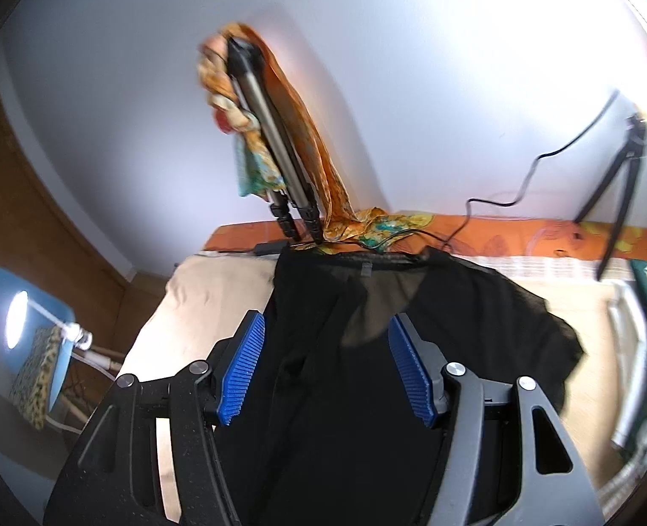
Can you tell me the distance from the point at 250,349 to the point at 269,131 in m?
0.280

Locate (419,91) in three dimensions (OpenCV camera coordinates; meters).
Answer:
(0.112, -0.196, 0.242)

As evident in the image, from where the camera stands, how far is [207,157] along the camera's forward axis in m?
0.443

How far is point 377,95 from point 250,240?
349 millimetres

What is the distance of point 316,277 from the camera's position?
1.172 feet

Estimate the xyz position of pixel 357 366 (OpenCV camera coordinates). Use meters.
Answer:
(0.035, 0.105, 0.253)

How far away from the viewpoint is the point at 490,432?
0.186 metres

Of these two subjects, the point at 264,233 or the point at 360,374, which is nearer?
the point at 360,374

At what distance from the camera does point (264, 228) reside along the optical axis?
508 mm

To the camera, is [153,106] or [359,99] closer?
[359,99]

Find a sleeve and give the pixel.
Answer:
(564, 343)

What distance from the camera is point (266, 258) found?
1.416 feet

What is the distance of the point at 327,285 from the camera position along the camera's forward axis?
0.337m

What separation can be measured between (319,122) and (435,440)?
385mm

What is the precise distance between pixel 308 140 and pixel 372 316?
0.228 metres

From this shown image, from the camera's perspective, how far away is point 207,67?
214 millimetres

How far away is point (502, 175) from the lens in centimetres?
28.0

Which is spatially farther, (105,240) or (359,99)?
(105,240)

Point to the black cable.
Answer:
(504, 205)
